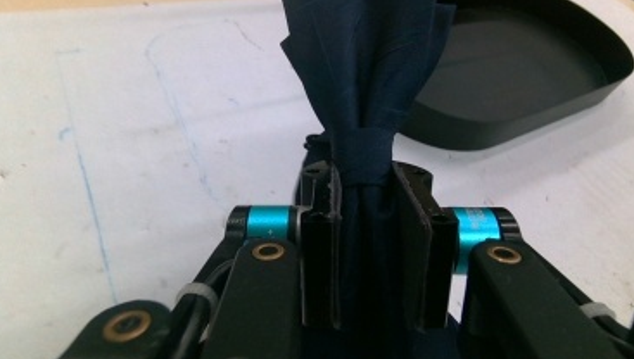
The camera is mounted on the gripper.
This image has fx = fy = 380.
**Question:** does the dark blue cloth bow at (367, 80) sit further than 230 millimetres away from the lens
**Answer:** Nope

**Question:** depth from camera for the spot at (522, 100)
**Answer:** 310 millimetres

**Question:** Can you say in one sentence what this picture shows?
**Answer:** My gripper is closed around a gathered dark blue item above a white surface, with a black tray-like object behind it.

**Question:** What's the depth of the spot at (615, 261) in this frame?
**Answer:** 228 millimetres

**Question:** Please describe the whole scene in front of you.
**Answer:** Two black gripper fingers with shiny light blue parts are holding a dark blue piece of material that is cinched by a band. Behind it, at the upper right, is a shallow black container with rounded corners. The white surface below has some faint blue lines drawn on it.

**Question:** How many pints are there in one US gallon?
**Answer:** There are 8 pints in one US gallon.

**Question:** Between the dark blue cloth bow at (367, 80) and the spot at (486, 135), how far is it?
**Answer:** 184 millimetres

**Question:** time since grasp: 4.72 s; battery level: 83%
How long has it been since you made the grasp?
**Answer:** It has been 4.72 seconds since the grasp.

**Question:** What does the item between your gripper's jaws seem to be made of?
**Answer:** It seems to be made of fabric.

